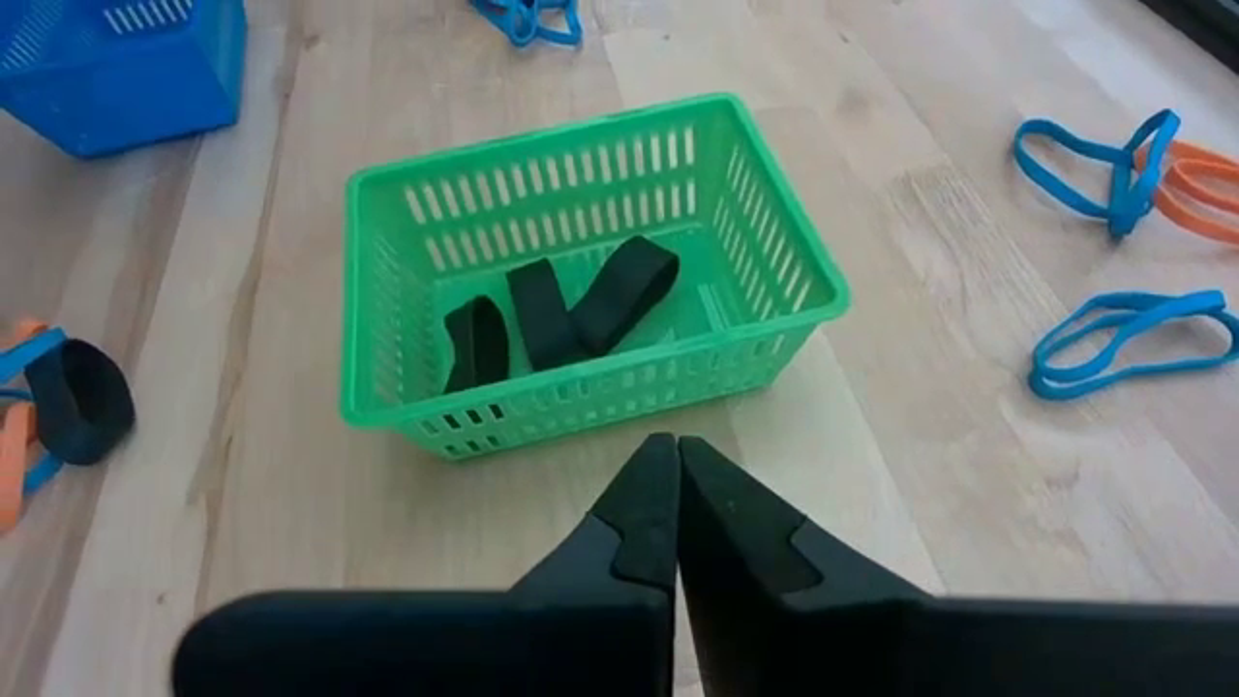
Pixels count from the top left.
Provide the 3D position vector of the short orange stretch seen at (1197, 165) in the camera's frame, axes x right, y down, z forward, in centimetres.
(24.9, -8.1, 27.0)

